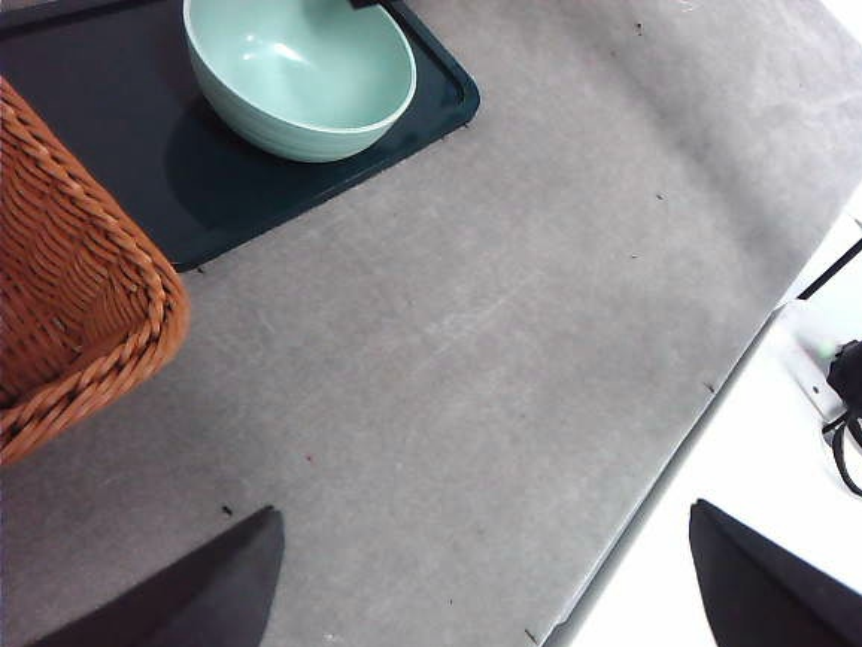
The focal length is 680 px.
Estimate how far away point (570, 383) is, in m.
0.418
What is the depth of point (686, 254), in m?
0.521
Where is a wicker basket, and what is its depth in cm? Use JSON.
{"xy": [94, 304], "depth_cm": 28.1}
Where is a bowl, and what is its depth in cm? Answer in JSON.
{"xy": [309, 78], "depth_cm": 41.8}
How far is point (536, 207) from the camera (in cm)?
46.9
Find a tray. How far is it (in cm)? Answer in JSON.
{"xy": [105, 70], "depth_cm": 36.3}
